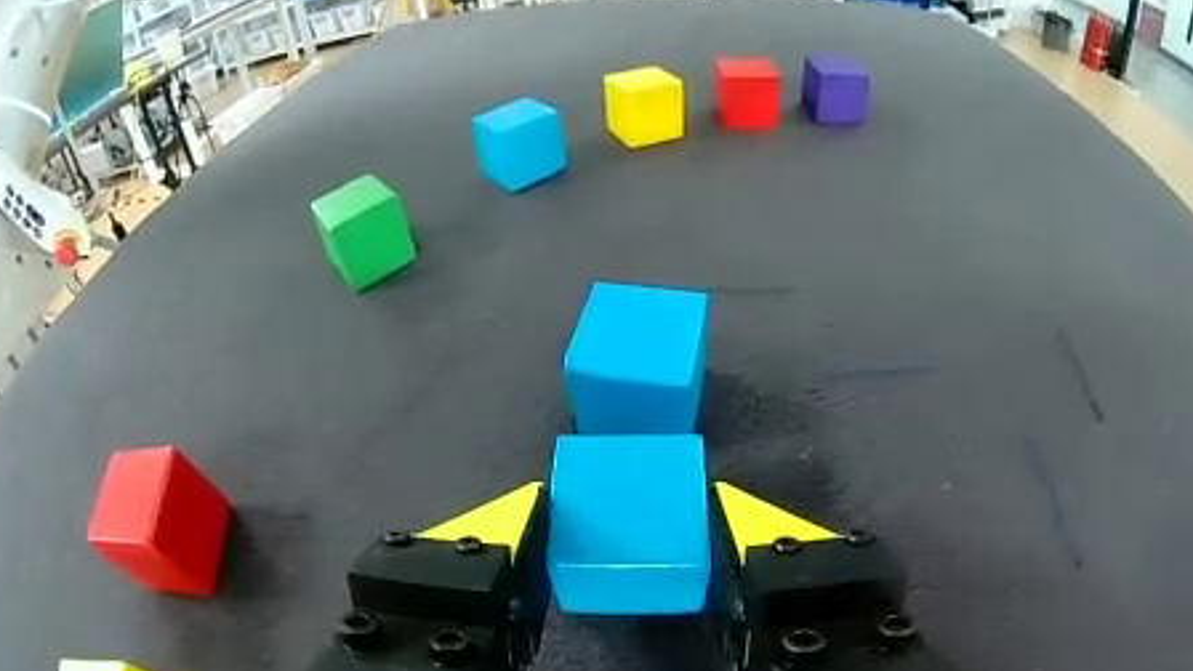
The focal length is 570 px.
1. Suppose the green cube seen at (360, 224) is centered in the frame; which way should the camera turn to center the yellow cube seen at (645, 99) instead, left or right?
Right
2. Would the green cube seen at (360, 224) sit on the left once the photo is rotated through 180 degrees?
No
3. Would the yellow cube seen at (645, 99) need a longer hook than the gripped blue cube seen at (627, 493) to pull it in to the camera?
Yes
